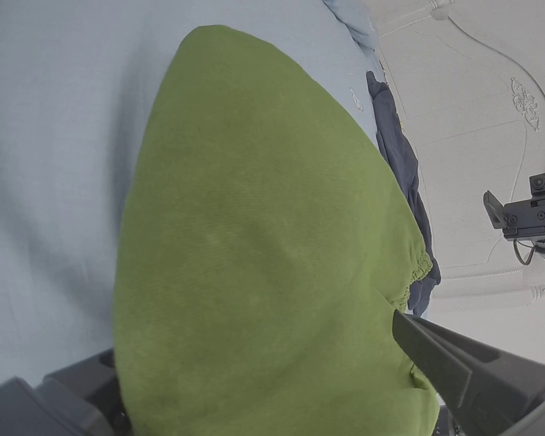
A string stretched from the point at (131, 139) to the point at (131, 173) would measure 0.6 in.
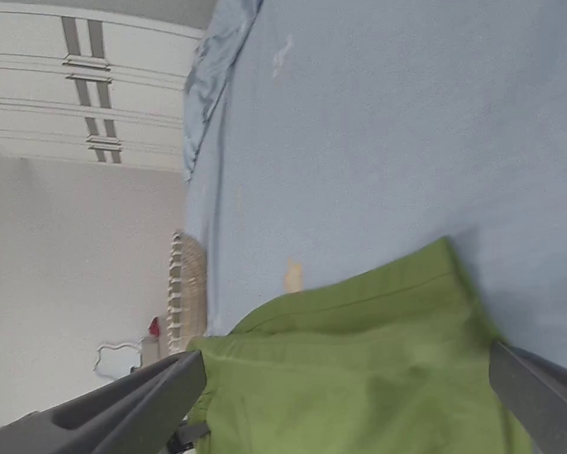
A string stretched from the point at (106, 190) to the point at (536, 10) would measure 122.2 in.
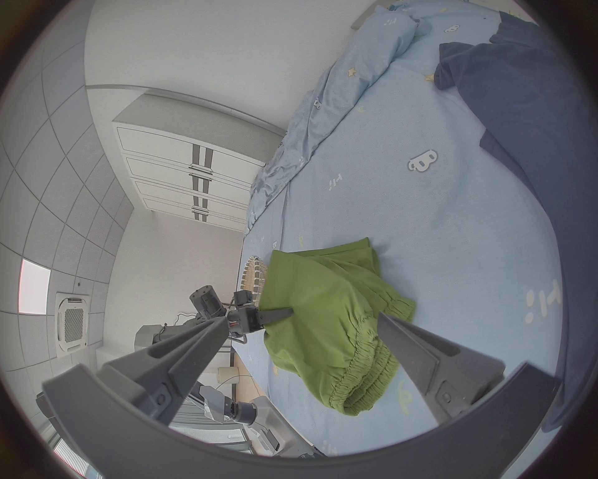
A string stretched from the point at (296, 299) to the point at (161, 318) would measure 149.1 in.
